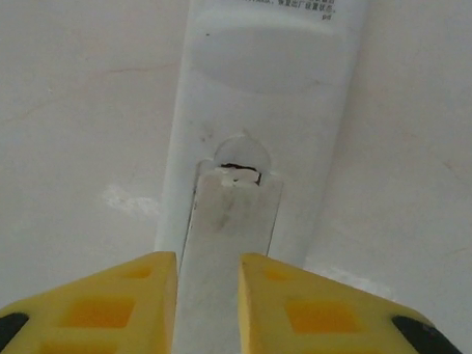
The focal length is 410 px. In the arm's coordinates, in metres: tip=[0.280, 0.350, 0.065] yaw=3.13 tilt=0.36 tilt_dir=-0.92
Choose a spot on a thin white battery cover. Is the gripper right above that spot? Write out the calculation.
Thin white battery cover: at (225, 230)
Spot straight below the gripper: (228, 225)
Gap right in the picture ≈ 0.000 m
Gap up in the picture ≈ -0.002 m
Picture right, in the arm's axes = (cos(yaw), sin(yaw)) = (cos(3.13), sin(3.13)) = (-1.000, 0.012)
Picture up, in the arm's axes = (-sin(yaw), cos(yaw)) = (-0.012, -1.000)
Move = gap right · picture right + gap up · picture up = 0.000 · (-1.000, 0.012) + (-0.002) · (-0.012, -1.000) = (0.000, 0.002) m
Target = tip + move = (0.280, 0.350) + (0.000, 0.002) = (0.280, 0.352) m
Length of the move = √(0.000² + 0.002²) = 0.002 m
Lined up (within 0.02 m)? 0.002 < 0.02, so yes
